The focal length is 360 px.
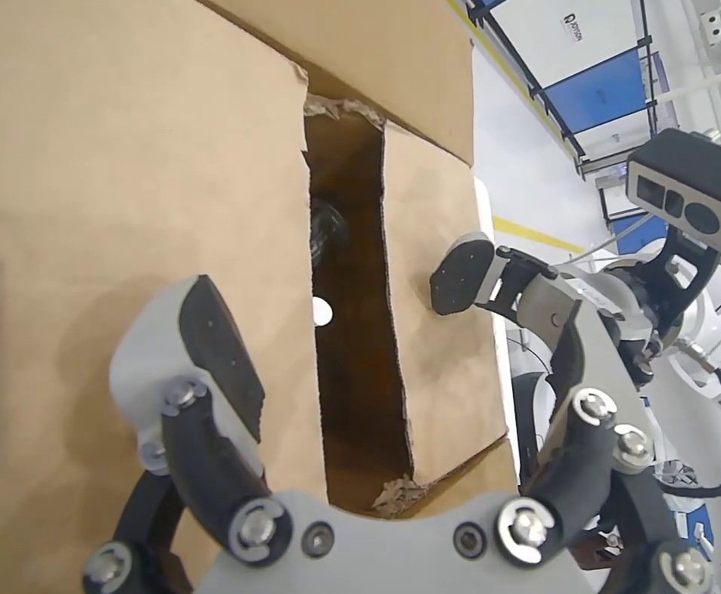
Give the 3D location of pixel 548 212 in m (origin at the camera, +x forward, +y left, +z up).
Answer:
(3.386, -1.851, 0.834)

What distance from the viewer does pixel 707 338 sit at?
234 mm

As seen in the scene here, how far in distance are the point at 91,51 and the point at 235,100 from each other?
0.165ft

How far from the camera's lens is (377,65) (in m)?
0.212

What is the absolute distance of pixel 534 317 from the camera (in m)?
0.227

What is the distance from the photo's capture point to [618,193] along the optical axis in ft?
19.103

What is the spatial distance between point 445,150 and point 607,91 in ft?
14.830

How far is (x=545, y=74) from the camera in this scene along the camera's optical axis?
3.160 metres

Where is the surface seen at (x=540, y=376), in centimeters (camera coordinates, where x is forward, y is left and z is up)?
(181.6, -94.0, -42.0)

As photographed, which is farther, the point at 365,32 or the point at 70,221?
the point at 365,32

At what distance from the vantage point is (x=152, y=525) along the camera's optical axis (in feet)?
0.258

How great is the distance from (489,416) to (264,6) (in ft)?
0.950

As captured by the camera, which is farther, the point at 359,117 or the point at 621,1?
the point at 621,1

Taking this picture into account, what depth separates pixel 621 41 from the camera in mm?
2717

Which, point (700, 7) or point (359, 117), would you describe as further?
point (700, 7)

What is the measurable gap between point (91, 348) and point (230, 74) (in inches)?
4.62

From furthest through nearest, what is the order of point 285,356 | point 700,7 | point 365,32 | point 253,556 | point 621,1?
point 700,7, point 621,1, point 365,32, point 285,356, point 253,556

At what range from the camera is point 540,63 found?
3.002 metres

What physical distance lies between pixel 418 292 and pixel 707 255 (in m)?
0.171

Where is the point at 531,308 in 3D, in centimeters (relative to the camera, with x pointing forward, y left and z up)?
(22.8, -11.2, -0.8)

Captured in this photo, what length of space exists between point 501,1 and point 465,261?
123.81 inches

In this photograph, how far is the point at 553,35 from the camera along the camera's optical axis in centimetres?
267.9

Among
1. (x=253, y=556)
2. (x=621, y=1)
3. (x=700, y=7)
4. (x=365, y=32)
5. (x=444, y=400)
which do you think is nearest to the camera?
(x=253, y=556)
